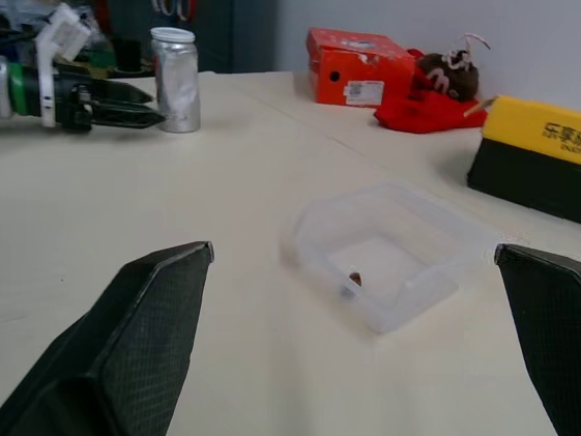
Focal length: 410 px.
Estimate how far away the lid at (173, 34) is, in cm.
43.8
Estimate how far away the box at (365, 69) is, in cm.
70.5
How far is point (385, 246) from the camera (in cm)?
34.1
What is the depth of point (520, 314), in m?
0.088
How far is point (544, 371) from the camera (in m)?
0.077
